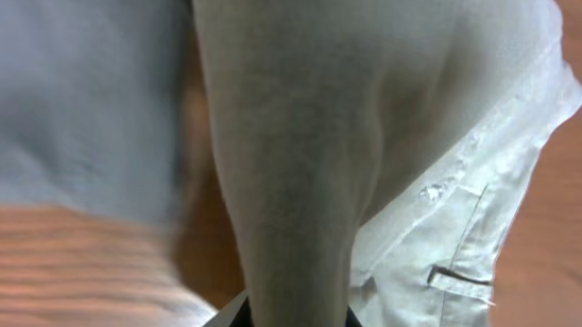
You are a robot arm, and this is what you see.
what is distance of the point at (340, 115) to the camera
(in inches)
The depth is 8.2 in.
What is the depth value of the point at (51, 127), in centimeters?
The camera is 18.9 cm from the point at (51, 127).
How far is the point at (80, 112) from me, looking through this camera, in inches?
Around 7.4 in.
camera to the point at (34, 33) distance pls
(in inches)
The point at (34, 33) sits about 7.0 in away.
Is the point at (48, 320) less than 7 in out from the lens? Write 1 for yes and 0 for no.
0
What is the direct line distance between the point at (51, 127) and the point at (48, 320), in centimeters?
Looks like 12.9 cm.
